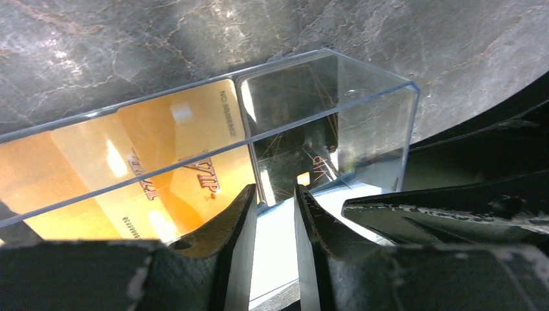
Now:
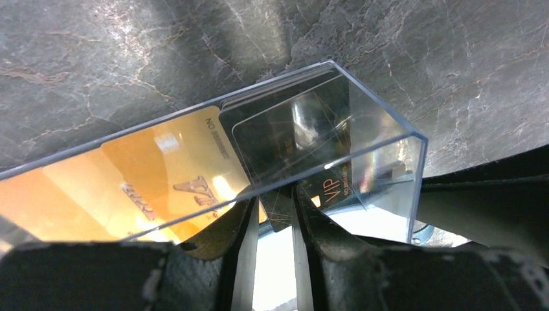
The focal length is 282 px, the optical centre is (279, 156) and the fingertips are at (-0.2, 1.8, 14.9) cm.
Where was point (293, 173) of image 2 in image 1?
[289, 148]
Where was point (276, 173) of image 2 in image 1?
[277, 147]
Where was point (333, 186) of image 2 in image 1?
[321, 165]
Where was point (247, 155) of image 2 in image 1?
[253, 127]
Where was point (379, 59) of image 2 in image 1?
[363, 53]
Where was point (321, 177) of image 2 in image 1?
[311, 153]
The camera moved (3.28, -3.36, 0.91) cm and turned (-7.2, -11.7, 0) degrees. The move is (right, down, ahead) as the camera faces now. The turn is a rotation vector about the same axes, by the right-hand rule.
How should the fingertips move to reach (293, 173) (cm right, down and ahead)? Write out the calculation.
Match in image 1: (289, 148)
Lens distortion: small
Without the rotation = (289, 148) rotated by (7.2, 11.7, 0) degrees = (348, 111)
Parallax in y = 111 - 173 = -62 px
Pixels from centre = 111 - 156 = -45 px
Depth = (focal length * move down - pixels from centre * move ahead) / parallax = (282 * (-3.36) - (-45) * 0.91) / (-62) = (-947.52 - (-40.95)) / (-62) = -906.57 / (-62) = 14.6 cm
Right of the camera = (x - centre x) * depth / focal length = (293 - 279) * 14.6 / 282 = 0.7 cm
Down from the camera = (y - centre y) * depth / focal length = (173 - 156) * 14.6 / 282 = 0.9 cm
Offset = (right, down, depth) - fingertips = (0.7, 0.9, 14.6) - (-0.2, 1.8, 14.9) = (0.9, -0.9, -0.3) cm
Between the fingers? maybe
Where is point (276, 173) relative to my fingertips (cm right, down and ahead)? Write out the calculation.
Match in image 1: (277, 147)
Lens distortion: small
Without the rotation = (277, 147) rotated by (7.2, 11.7, 0) degrees = (336, 111)
Parallax in y = 111 - 173 = -62 px
Pixels from centre = 111 - 156 = -45 px
Depth = (focal length * move down - pixels from centre * move ahead) / parallax = (282 * (-3.36) - (-45) * 0.91) / (-62) = (-947.52 - (-40.95)) / (-62) = -906.57 / (-62) = 14.6 cm
Right of the camera = (x - centre x) * depth / focal length = (276 - 279) * 14.6 / 282 = -0.2 cm
Down from the camera = (y - centre y) * depth / focal length = (173 - 156) * 14.6 / 282 = 0.9 cm
Offset = (right, down, depth) - fingertips = (-0.2, 0.9, 14.6) - (-0.2, 1.8, 14.9) = (0.0, -0.9, -0.3) cm
Between the fingers? maybe
